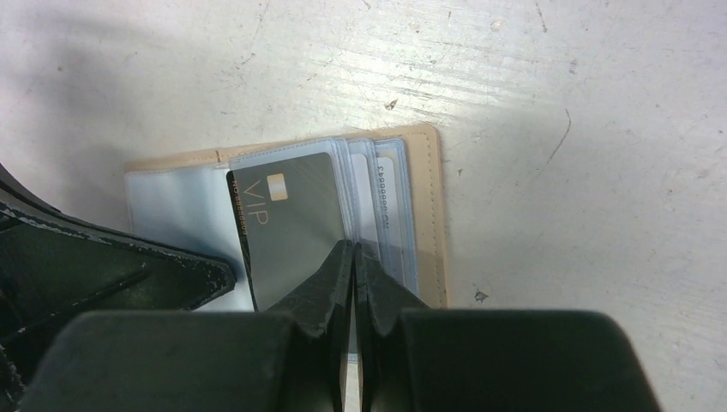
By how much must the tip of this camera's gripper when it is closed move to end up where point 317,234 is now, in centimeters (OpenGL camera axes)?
(-1.5, 0.6, -1.1)

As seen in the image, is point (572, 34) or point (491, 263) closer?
point (572, 34)

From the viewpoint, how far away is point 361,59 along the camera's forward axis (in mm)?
151

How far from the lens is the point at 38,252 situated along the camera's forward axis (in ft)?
0.450

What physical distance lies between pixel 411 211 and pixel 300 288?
0.226 ft

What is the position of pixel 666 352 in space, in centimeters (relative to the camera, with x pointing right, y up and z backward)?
(11.5, -5.5, -13.8)

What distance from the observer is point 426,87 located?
146mm

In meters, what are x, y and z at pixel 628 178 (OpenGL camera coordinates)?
(0.096, 0.009, -0.132)

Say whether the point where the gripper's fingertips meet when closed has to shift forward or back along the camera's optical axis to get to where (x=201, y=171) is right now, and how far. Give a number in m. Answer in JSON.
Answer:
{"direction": "forward", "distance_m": 0.027}

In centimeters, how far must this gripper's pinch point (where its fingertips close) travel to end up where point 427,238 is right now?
3.1

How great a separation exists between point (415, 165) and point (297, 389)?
0.117 meters

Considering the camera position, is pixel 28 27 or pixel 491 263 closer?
pixel 491 263

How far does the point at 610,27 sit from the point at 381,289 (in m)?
0.119

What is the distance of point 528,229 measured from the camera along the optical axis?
0.473 feet

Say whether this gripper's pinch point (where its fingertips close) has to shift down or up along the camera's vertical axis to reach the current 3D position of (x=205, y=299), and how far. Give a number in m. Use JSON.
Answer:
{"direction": "down", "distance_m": 0.024}

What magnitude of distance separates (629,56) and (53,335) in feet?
0.752

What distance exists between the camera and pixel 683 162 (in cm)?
12.7

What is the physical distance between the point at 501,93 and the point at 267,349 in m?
0.135

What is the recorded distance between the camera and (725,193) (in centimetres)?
12.5

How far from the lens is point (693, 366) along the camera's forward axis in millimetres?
136

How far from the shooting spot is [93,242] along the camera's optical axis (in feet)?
0.479

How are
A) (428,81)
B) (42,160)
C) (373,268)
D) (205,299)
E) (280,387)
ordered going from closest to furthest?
(280,387) < (373,268) < (428,81) < (205,299) < (42,160)

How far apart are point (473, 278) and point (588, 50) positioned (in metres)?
0.094

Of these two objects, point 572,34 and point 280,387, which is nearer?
point 280,387

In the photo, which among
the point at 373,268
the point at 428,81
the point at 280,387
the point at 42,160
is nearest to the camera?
the point at 280,387

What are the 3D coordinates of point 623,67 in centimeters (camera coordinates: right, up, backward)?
(9.1, 4.8, -12.7)

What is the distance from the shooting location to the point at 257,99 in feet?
0.548
